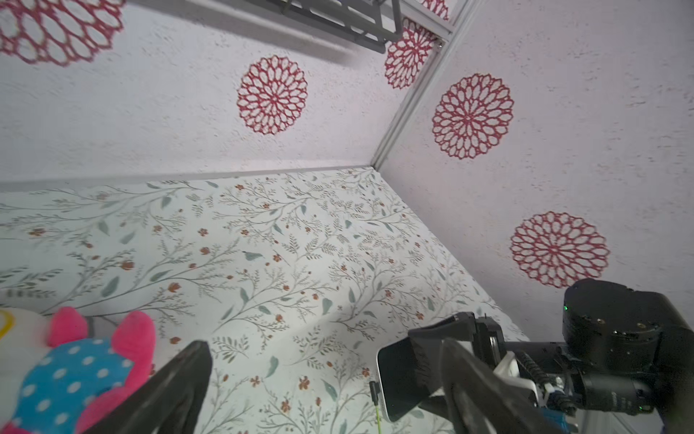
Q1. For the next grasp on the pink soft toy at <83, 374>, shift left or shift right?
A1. left

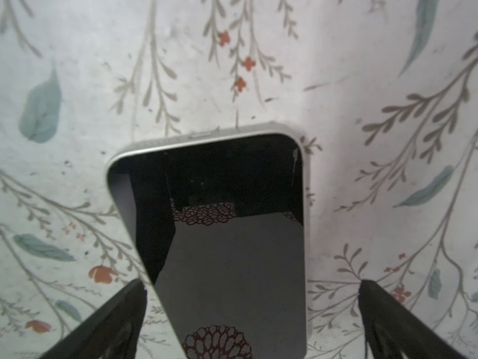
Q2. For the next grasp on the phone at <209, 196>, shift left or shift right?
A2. left

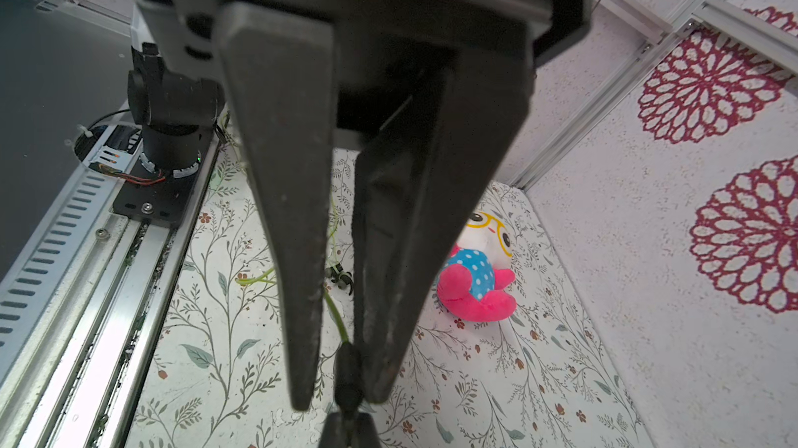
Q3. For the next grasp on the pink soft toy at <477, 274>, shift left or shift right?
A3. right

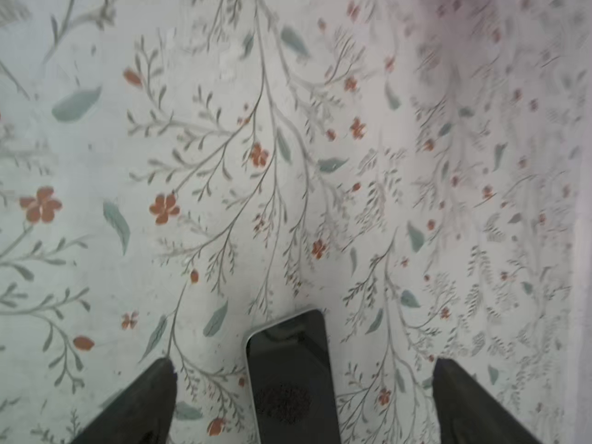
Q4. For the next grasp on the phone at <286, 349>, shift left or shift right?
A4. left

